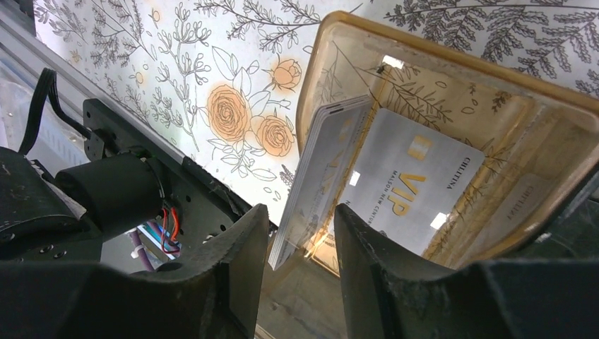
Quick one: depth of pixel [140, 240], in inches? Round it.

Approximately 13 in.

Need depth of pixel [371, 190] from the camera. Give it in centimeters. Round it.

Approximately 17 cm.

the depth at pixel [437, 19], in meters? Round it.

Approximately 0.13 m.

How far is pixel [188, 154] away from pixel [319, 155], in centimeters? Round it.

Approximately 15 cm.

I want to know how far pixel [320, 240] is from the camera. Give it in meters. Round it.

Approximately 0.20 m.

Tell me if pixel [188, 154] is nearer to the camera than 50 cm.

Yes.

